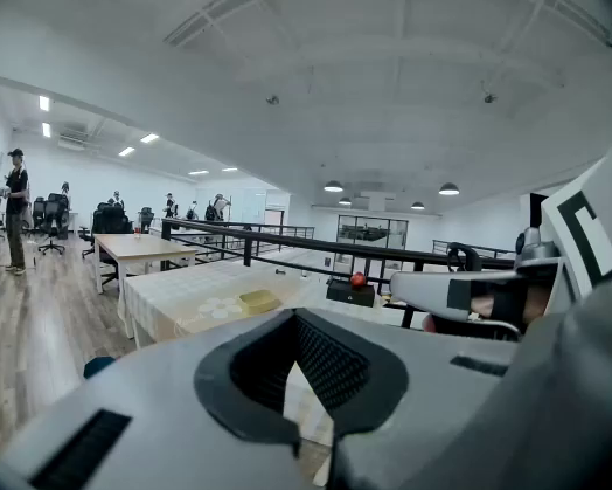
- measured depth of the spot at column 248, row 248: 156.4 centimetres.
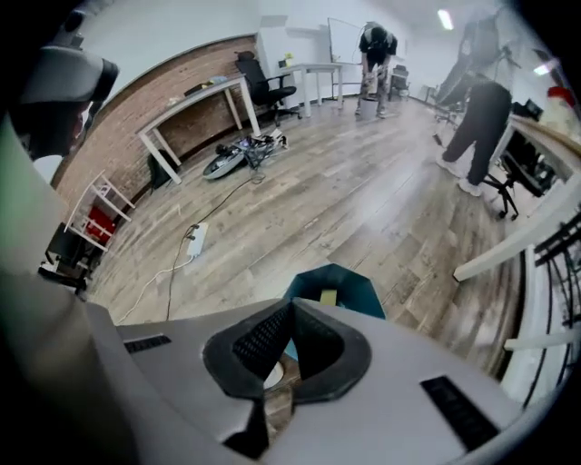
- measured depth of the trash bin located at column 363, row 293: 29.7 centimetres.
